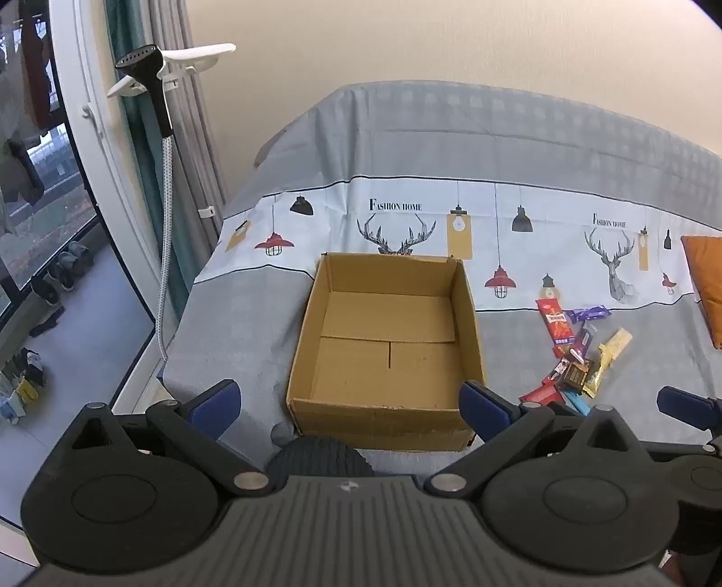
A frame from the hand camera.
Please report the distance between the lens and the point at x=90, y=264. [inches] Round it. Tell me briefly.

Somewhere near 76in.

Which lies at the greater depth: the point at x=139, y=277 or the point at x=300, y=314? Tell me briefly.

My answer is the point at x=139, y=277.

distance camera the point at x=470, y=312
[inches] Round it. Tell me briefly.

22in from the camera.

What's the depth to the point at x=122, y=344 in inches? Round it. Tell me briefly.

Estimated at 55in.

